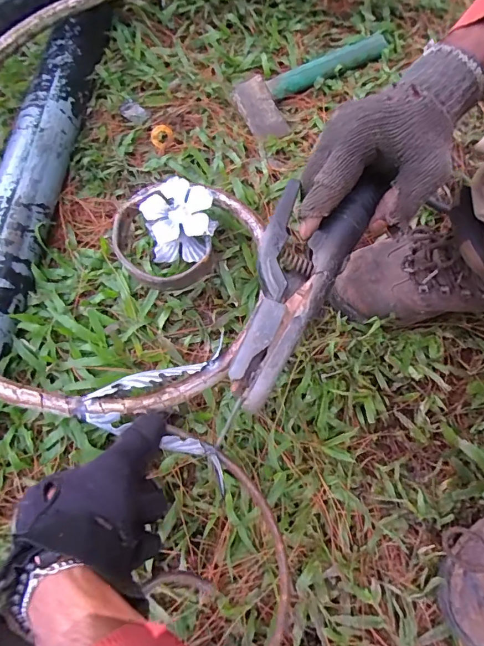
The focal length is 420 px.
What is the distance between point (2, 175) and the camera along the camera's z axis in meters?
0.526

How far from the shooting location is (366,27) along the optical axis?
0.690 metres

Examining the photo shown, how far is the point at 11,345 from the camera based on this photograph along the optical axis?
1.602 ft

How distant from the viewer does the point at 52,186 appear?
0.556 meters

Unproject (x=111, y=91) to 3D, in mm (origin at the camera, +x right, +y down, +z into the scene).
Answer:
(-198, -349, 636)

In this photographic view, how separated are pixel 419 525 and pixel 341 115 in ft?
1.355

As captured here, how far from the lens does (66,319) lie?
492 millimetres

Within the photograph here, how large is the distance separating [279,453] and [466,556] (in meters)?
0.205

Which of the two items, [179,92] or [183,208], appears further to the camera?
[179,92]

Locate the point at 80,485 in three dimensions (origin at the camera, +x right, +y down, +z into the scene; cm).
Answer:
(-10.5, 10.5, 27.2)

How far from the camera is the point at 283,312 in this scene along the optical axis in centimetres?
30.7

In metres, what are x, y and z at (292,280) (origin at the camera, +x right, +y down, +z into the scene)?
(0.041, -0.035, 0.343)

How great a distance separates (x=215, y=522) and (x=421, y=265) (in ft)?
1.172

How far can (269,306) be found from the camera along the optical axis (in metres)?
0.309

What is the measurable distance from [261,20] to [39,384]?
2.138 ft

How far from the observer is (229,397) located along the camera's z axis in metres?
0.467

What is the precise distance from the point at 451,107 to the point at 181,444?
355 millimetres

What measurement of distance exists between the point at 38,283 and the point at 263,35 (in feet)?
1.729

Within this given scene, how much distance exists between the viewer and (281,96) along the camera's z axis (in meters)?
0.637

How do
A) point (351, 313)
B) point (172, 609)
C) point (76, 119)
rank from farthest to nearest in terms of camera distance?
point (76, 119)
point (351, 313)
point (172, 609)

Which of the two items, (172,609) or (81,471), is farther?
(172,609)

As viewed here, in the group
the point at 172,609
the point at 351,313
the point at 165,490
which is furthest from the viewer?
the point at 351,313

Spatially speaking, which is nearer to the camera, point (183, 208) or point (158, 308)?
point (183, 208)
